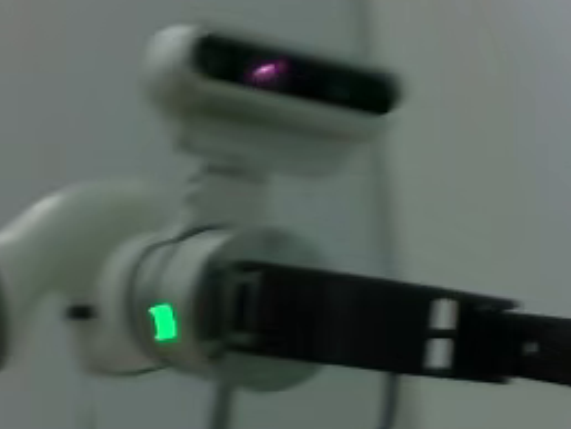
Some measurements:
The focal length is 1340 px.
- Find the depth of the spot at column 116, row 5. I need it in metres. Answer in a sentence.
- The spot at column 116, row 5 sits about 1.49 m away.
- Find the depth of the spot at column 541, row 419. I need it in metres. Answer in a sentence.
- The spot at column 541, row 419 sits about 1.12 m away.
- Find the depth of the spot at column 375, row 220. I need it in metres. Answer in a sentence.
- The spot at column 375, row 220 sits about 1.49 m away.
